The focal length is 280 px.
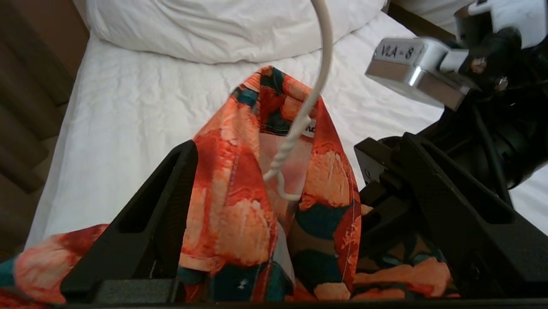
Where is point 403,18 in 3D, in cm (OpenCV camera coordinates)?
(84.3, -91.4, 180.0)

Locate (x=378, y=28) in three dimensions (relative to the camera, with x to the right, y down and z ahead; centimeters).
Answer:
(37.7, -47.6, 100.7)

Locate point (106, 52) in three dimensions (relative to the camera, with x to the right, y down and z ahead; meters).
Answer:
(-0.619, -0.395, 1.021)

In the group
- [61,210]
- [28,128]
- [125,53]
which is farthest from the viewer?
[28,128]

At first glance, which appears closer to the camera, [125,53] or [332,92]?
[332,92]

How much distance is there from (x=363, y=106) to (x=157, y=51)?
0.72 metres

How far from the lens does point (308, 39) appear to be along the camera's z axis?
2.973ft

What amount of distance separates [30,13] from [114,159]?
1468 mm

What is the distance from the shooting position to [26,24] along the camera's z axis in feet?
4.93

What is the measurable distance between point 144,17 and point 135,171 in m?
0.59

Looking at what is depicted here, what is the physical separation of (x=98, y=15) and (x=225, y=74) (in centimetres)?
55.8

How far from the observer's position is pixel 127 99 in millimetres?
811

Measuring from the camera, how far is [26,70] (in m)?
1.48

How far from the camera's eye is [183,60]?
0.96m

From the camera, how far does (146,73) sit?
2.986ft

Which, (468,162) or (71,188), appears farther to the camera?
(71,188)

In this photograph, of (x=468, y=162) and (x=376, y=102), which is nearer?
(x=468, y=162)

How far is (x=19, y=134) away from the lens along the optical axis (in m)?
1.25

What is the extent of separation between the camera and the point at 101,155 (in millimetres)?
660

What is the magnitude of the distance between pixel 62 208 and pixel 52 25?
1529mm

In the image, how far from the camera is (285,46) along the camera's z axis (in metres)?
0.90

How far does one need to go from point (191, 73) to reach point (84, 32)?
1.18 m

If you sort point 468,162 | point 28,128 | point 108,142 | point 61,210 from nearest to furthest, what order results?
point 468,162
point 61,210
point 108,142
point 28,128
